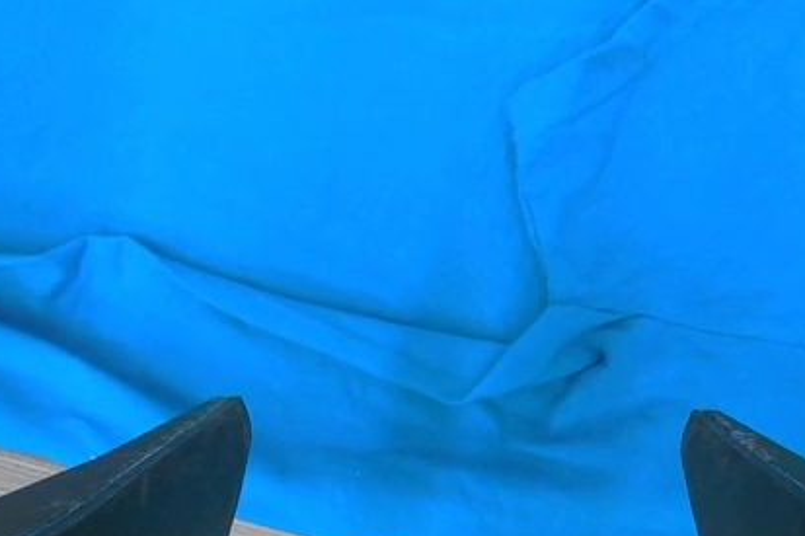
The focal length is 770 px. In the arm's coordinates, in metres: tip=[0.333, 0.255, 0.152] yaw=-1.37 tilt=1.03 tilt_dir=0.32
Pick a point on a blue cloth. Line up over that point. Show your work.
Blue cloth: at (492, 172)
Going straight down, the gripper lands at: (530, 440)
Gap right in the picture ≈ -0.015 m
Gap up in the picture ≈ 0.099 m
Picture right, in the arm's axes = (cos(yaw), sin(yaw)) = (cos(-1.37), sin(-1.37)) = (0.199, -0.980)
Picture up, in the arm's axes = (-sin(yaw), cos(yaw)) = (0.980, 0.199)
Move = gap right × picture right + gap up × picture up = -0.015 × (0.199, -0.980) + 0.099 × (0.980, 0.199) = (0.094, 0.034) m
Target = tip + move = (0.333, 0.255) + (0.094, 0.034) = (0.427, 0.289) m
Length of the move = √(0.094² + 0.034²) = 0.100 m
Lined up before the move (within 0.02 m)? 0.100 ≥ 0.02, so no
